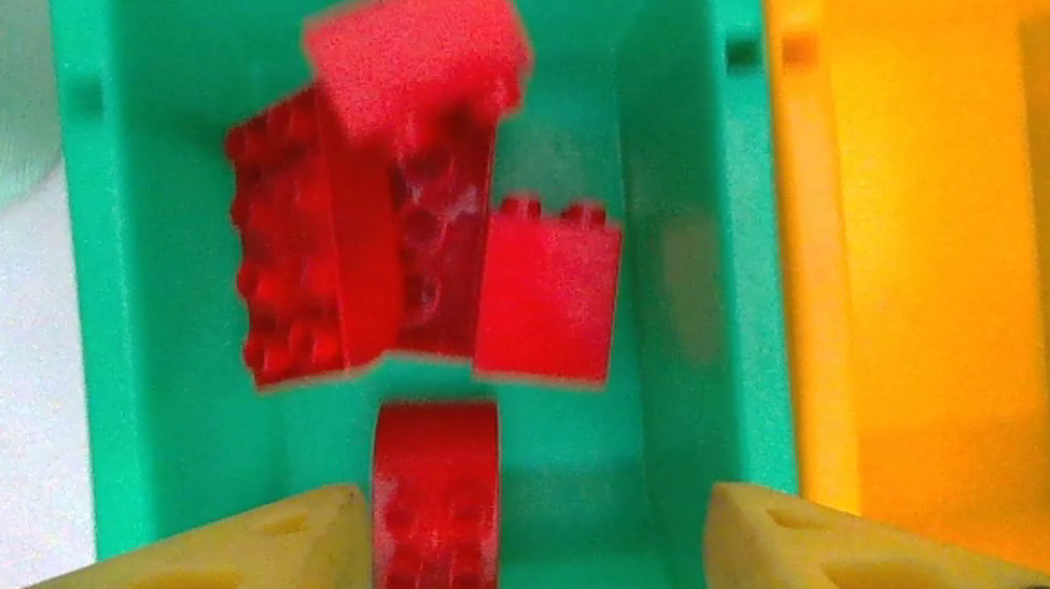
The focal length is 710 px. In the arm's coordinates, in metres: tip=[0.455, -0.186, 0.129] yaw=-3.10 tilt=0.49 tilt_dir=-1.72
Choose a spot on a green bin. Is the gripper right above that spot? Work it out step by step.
Green bin: at (109, 367)
Where the gripper would land: (498, 396)
Error right in the picture ≈ -0.068 m
Error up in the picture ≈ 0.019 m
Picture right, in the arm's axes = (cos(yaw), sin(yaw)) = (cos(-3.10), sin(-3.10)) = (-0.999, -0.042)
Picture up, in the arm's axes = (-sin(yaw), cos(yaw)) = (0.042, -0.999)
Move = error right × picture right + error up × picture up = -0.068 × (-0.999, -0.042) + 0.019 × (0.042, -0.999) = (0.069, -0.016) m
New position = tip + move = (0.455, -0.186) + (0.069, -0.016) = (0.524, -0.202) m
Distance to move = √(0.069² + (-0.016)²) = 0.071 m
Lined up (within 0.02 m)? 0.071 ≥ 0.02, so no
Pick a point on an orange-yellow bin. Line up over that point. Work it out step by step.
Orange-yellow bin: at (904, 186)
Where the gripper would land: (498, 396)
Error right in the picture ≈ 0.117 m
Error up in the picture ≈ 0.057 m
Picture right, in the arm's axes = (cos(yaw), sin(yaw)) = (cos(-3.10), sin(-3.10)) = (-0.999, -0.042)
Picture up, in the arm's axes = (-sin(yaw), cos(yaw)) = (0.042, -0.999)
Move = error right × picture right + error up × picture up = 0.117 × (-0.999, -0.042) + 0.057 × (0.042, -0.999) = (-0.114, -0.062) m
New position = tip + move = (0.455, -0.186) + (-0.114, -0.062) = (0.341, -0.248) m
Distance to move = √((-0.114)² + (-0.062)²) = 0.130 m
Lined up already (within 0.02 m)? 0.130 ≥ 0.02, so no
